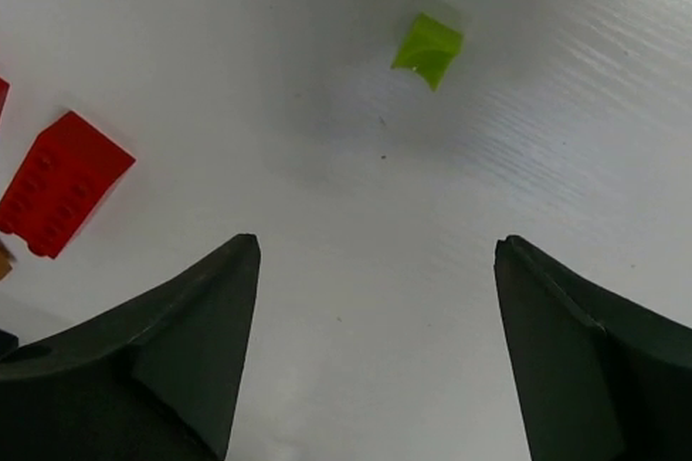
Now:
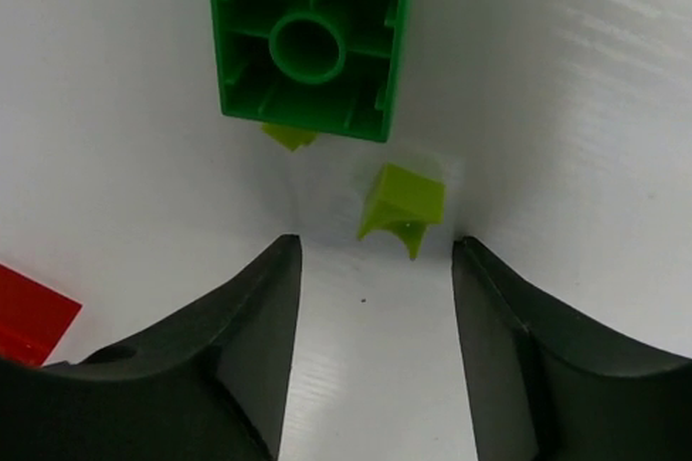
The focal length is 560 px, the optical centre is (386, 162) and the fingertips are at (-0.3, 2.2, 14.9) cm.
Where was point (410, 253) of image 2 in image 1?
[431, 85]
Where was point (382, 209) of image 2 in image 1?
[414, 41]
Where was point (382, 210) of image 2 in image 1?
[413, 42]
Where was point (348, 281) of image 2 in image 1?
[371, 134]
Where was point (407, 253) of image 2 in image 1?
[428, 86]
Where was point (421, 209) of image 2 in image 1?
[445, 43]
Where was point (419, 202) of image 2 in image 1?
[443, 39]
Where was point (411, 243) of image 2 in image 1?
[433, 77]
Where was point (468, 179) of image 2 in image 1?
[485, 27]
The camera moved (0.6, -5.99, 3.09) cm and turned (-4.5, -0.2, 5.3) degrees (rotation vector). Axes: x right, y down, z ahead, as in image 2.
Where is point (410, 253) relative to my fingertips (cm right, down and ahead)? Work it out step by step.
In image 1: (431, 85)
Lens distortion: small
Corrected for the turn = (431, 85) rotated by (4.5, 0.2, -5.3) degrees = (424, 36)
Shift in y = 36 - 253 = -217 px
Pixels from centre = 36 - 162 = -126 px
Depth = (focal length · move down - pixels from centre · move ahead) / shift = (560 · (-5.99) - (-126) · 3.09) / (-217) = (-3354.4 - (-389.34)) / (-217) = -2965.06 / (-217) = 13.7 cm
Right of the camera = (x - centre x) · depth / focal length = (410 - 386) · 13.7 / 560 = 0.6 cm
Down from the camera = (y - centre y) · depth / focal length = (253 - 162) · 13.7 / 560 = 2.2 cm
Offset = (right, down, depth) - fingertips = (0.6, 2.2, 13.7) - (-0.3, 2.2, 14.9) = (0.9, 0.0, -1.2) cm
If I closed now, would that point be between the fingertips? yes
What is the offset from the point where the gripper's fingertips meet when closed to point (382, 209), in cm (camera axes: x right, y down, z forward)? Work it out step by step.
In image 1: (414, 41)
Lens distortion: small
Corrected for the turn = (414, 41) rotated by (4.5, 0.2, -5.3) degrees = (403, -8)
Shift in y = -8 - 209 = -217 px
Pixels from centre = -8 - 162 = -170 px
Depth = (focal length · move down - pixels from centre · move ahead) / shift = (560 · (-5.99) - (-170) · 3.09) / (-217) = (-3354.4 - (-525.3)) / (-217) = -2829.1 / (-217) = 13.0 cm
Right of the camera = (x - centre x) · depth / focal length = (382 - 386) · 13.0 / 560 = -0.1 cm
Down from the camera = (y - centre y) · depth / focal length = (209 - 162) · 13.0 / 560 = 1.1 cm
Offset = (right, down, depth) - fingertips = (-0.1, 1.1, 13.0) - (-0.3, 2.2, 14.9) = (0.2, -1.1, -1.9) cm
If I closed now, would that point be between the fingertips? no
